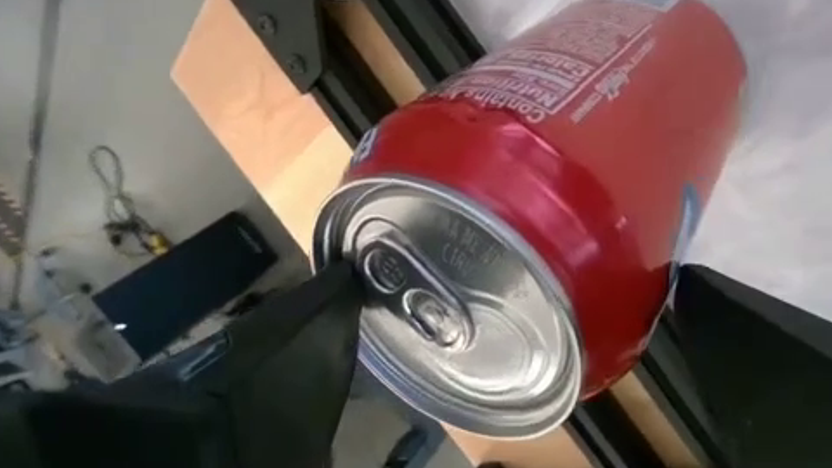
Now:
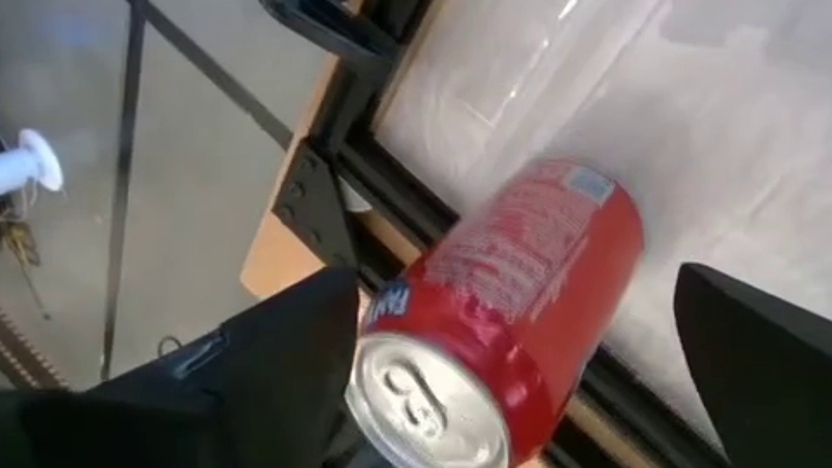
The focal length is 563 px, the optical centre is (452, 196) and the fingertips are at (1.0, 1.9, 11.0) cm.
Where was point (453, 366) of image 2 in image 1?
[470, 209]
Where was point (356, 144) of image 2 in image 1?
out of view
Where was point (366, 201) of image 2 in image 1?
out of view
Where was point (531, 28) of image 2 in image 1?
out of view
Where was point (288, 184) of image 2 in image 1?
out of view
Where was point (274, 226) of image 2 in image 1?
[219, 4]
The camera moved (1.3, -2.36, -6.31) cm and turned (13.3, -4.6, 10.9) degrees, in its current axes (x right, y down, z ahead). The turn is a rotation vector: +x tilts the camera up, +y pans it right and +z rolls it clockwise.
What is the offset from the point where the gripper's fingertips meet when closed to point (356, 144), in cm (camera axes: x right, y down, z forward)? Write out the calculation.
Same point in image 1: out of view, so can't triangulate
Estimated depth ≈ 27.7 cm
Right of the camera = (x − centre x) × depth ÷ focal length = (356 − 452) × 27.7 ÷ 563 = -4.7 cm
Down from the camera = (y − centre y) × depth ÷ focal length = (144 − 196) × 27.7 ÷ 563 = -2.6 cm
Offset = (right, down, depth) − fingertips = (-4.7, -2.6, 27.7) − (1.0, 1.9, 11.0) = (-5.7, -4.5, 16.7) cm
Would closing now pinch that exact spot? no
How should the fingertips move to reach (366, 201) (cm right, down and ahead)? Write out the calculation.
Same point in image 1: out of view, so can't triangulate
Estimated depth ≈ 28.1 cm
Right of the camera = (x − centre x) × depth ÷ focal length = (366 − 452) × 28.1 ÷ 563 = -4.3 cm
Down from the camera = (y − centre y) × depth ÷ focal length = (201 − 196) × 28.1 ÷ 563 = 0.2 cm
Offset = (right, down, depth) − fingertips = (-4.3, 0.2, 28.1) − (1.0, 1.9, 11.0) = (-5.3, -1.7, 17.1) cm
Would closing now pinch that exact spot? no
